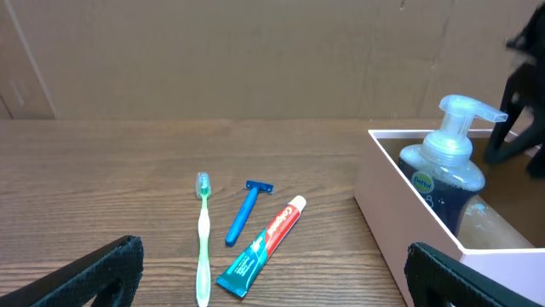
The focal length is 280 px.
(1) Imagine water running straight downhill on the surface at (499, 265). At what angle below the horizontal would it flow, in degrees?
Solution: 89
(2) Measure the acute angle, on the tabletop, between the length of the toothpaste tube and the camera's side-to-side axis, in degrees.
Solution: 52
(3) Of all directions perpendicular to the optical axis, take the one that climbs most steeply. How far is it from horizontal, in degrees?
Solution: 59
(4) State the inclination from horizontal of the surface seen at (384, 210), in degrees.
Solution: 89
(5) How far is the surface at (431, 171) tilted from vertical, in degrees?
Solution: 34
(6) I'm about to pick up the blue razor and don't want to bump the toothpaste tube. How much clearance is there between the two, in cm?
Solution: 2.1
